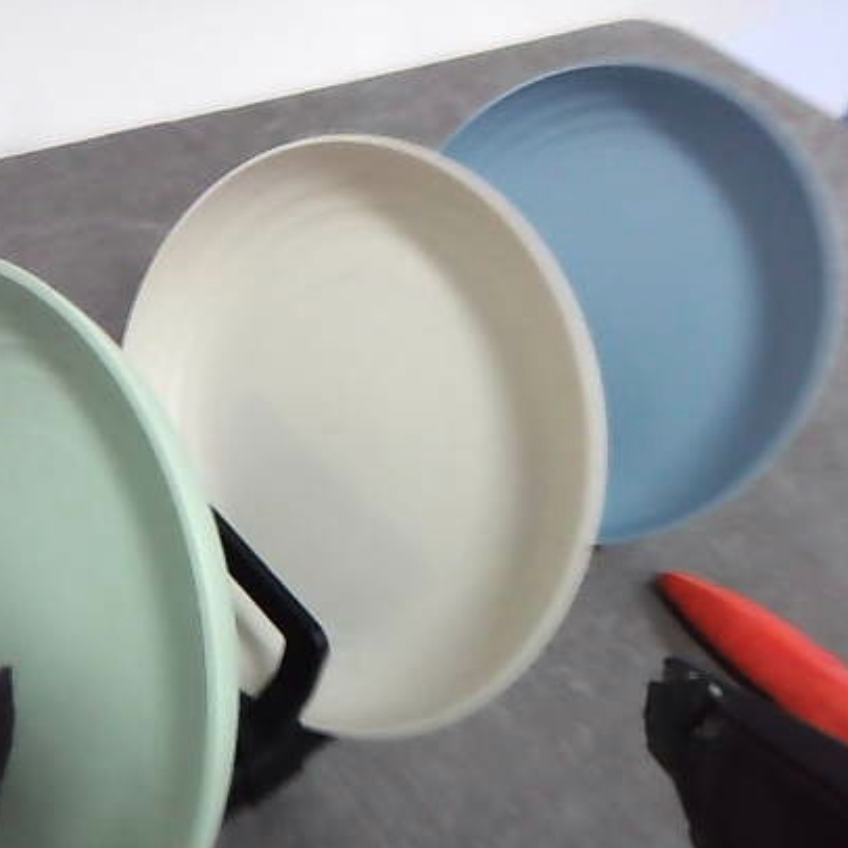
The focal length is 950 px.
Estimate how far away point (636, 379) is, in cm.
41.1
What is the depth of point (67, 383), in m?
0.238
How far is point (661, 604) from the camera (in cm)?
44.0
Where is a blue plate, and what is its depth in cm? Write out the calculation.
Location: (681, 214)
Endpoints: (589, 64), (755, 475)
Apparent size = √((755 - 589)² + (475 - 64)²) = 443 px
Physical size ≈ 18.7 cm
Depth = focal length × physical size / apparent size = 950 × 18.7 / 443 = 40.1 cm
